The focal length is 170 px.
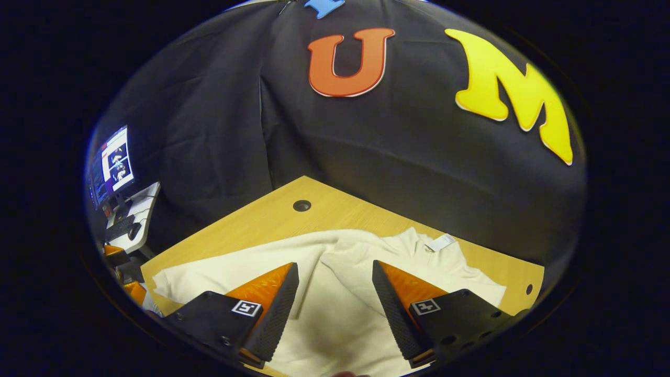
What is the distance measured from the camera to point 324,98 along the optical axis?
43.2 cm

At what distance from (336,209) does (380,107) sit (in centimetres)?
35.1

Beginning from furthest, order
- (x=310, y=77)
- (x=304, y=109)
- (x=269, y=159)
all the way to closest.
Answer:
(x=269, y=159) → (x=304, y=109) → (x=310, y=77)

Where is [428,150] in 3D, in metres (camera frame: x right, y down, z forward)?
(0.220, -0.113, 0.343)

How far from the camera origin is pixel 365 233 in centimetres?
37.4

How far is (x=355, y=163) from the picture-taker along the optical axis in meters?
0.490

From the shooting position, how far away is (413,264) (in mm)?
311

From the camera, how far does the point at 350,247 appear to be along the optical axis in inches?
14.14

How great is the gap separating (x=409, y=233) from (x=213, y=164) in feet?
2.841

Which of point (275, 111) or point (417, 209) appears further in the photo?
point (275, 111)

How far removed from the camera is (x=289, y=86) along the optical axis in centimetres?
48.2

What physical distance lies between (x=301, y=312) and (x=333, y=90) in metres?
0.606

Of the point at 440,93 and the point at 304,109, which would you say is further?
the point at 304,109

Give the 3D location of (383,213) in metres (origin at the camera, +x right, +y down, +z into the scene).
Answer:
(0.144, 0.072, 0.490)

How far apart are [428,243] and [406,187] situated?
7.16 inches

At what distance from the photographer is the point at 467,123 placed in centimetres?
24.9

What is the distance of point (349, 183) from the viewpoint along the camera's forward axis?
21.40 inches

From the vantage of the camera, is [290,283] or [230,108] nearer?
[290,283]

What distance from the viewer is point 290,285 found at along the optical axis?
11.3 centimetres

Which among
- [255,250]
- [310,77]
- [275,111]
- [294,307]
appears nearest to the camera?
[294,307]

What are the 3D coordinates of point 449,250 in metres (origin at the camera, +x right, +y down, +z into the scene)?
(0.290, 0.165, 0.333)

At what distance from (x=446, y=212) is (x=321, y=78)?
573 millimetres

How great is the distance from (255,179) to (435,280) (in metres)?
0.829
